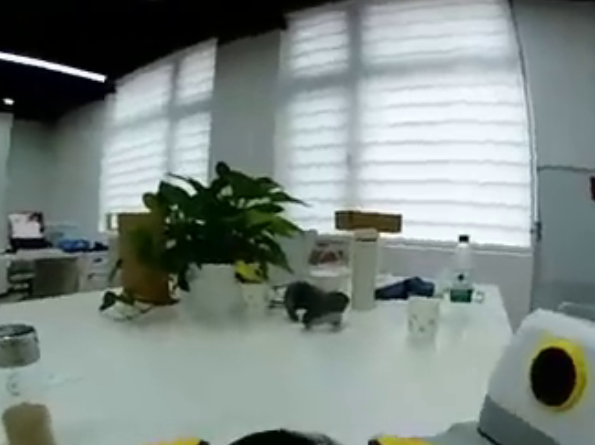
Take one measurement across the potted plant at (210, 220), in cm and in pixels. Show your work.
Actual span ≈ 33.1 cm
Opposite edges: (167, 180), (267, 274)
Span in the image = √((267 − 167)² + (274 − 180)²) = 137 px
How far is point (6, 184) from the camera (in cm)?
382.2
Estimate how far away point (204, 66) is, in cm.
298.1
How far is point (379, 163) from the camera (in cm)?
231.8
